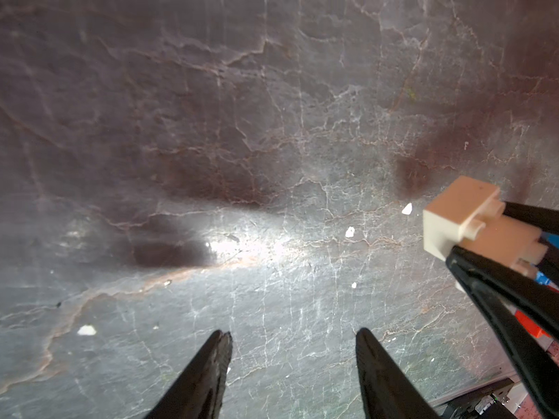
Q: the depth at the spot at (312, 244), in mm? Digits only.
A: 141
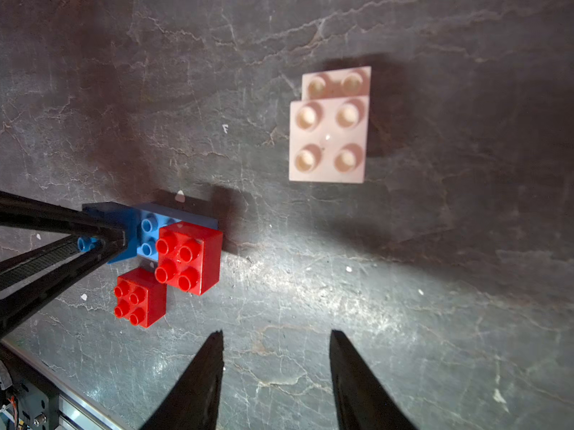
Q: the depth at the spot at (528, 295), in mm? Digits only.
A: 124
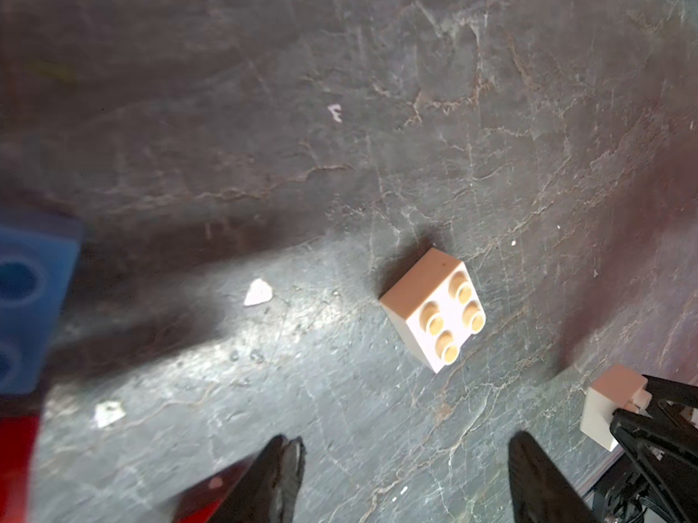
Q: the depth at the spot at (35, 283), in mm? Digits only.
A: 83
